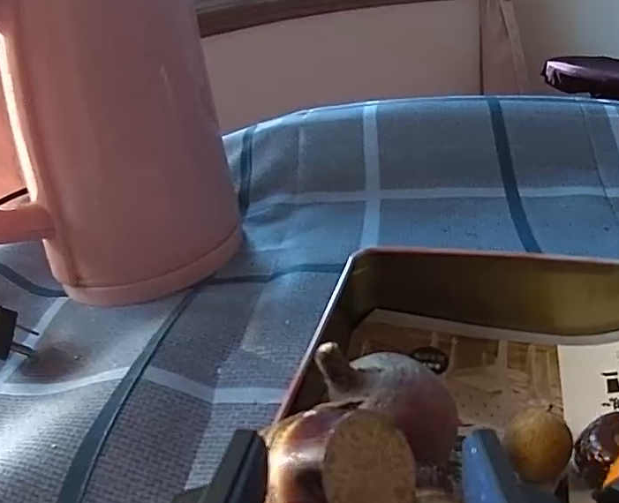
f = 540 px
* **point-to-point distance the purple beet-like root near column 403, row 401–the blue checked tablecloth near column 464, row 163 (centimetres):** 28.1
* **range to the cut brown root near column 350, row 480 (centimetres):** 11.9
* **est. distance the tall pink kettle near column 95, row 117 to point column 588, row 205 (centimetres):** 33.5
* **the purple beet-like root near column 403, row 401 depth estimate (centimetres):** 16.2
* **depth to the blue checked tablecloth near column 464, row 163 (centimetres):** 40.2
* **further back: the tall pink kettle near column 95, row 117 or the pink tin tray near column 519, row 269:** tall pink kettle
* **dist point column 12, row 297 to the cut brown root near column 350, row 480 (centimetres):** 30.7
